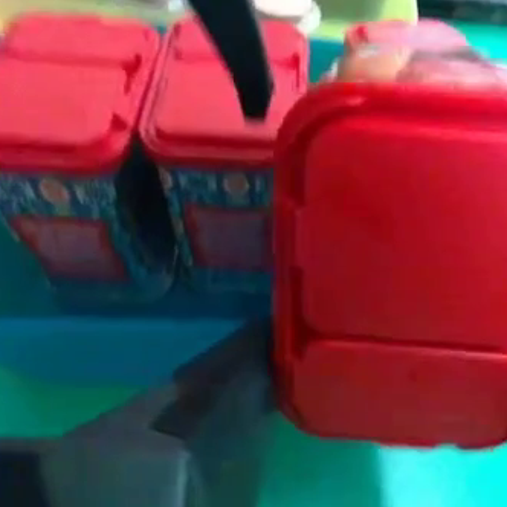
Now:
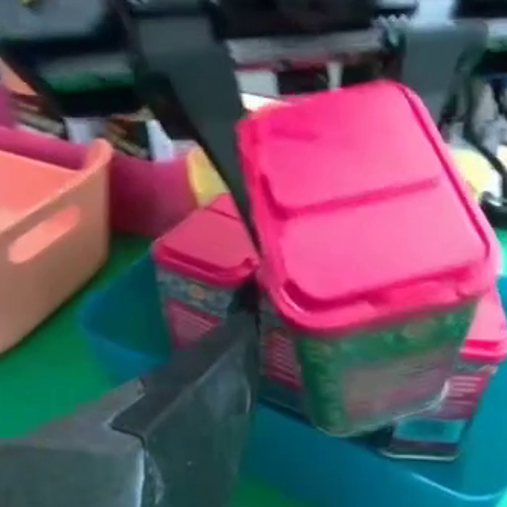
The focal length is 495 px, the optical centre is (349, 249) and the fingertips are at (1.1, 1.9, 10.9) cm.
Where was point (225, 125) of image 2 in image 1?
out of view
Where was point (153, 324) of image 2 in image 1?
[4, 259]
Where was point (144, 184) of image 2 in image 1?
out of view
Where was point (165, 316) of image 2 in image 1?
[20, 243]
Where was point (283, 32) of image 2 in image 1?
out of view
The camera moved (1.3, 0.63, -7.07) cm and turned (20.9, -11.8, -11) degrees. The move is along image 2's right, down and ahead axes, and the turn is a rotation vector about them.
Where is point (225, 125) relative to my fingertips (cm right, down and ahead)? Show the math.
Same point in image 1: out of view, so can't triangulate
Depth ≈ 14.9 cm
Right of the camera = (x - centre x) · depth / focal length = (225 - 349) · 14.9 / 495 = -3.7 cm
Down from the camera = (y - centre y) · depth / focal length = (125 - 249) · 14.9 / 495 = -3.7 cm
Offset = (right, down, depth) - fingertips = (-3.7, -3.7, 14.9) - (1.1, 1.9, 10.9) = (-4.8, -5.6, 4.0) cm
Between the fingers? no
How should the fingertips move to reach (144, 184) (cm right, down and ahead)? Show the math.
Same point in image 1: out of view, so can't triangulate
Depth ≈ 31.9 cm
Right of the camera = (x - centre x) · depth / focal length = (144 - 349) · 31.9 / 495 = -13.2 cm
Down from the camera = (y - centre y) · depth / focal length = (184 - 249) · 31.9 / 495 = -4.2 cm
Offset = (right, down, depth) - fingertips = (-13.2, -4.2, 31.9) - (1.1, 1.9, 10.9) = (-14.3, -6.1, 21.0) cm
Between the fingers? no
